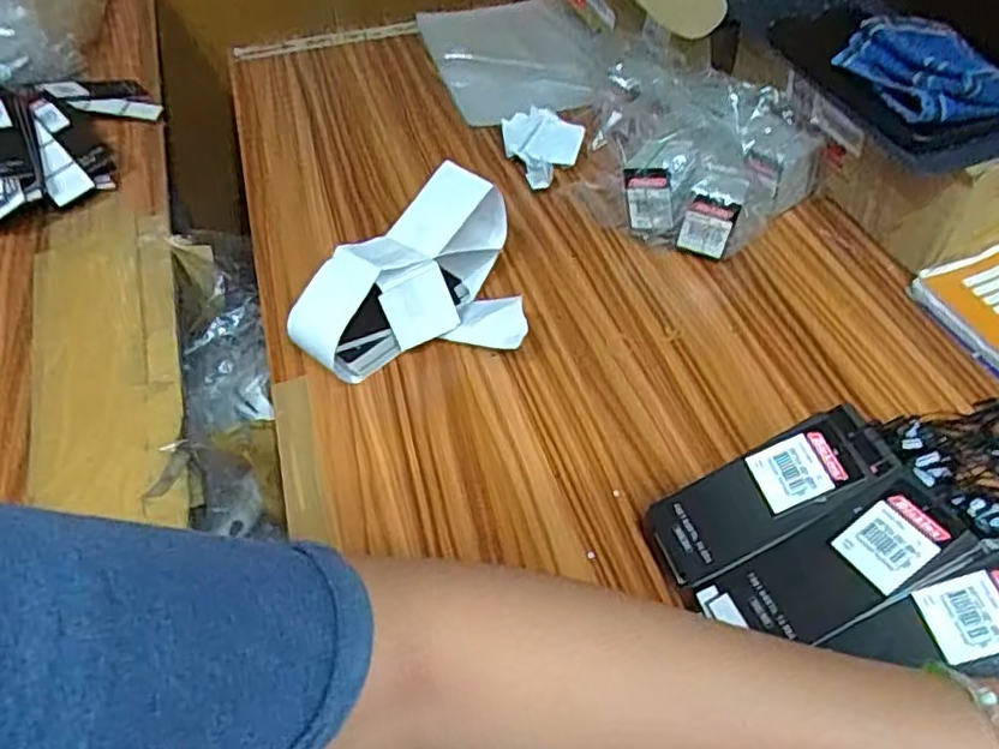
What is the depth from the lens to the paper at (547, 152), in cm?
65.8
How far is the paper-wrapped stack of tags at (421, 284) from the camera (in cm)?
53.2
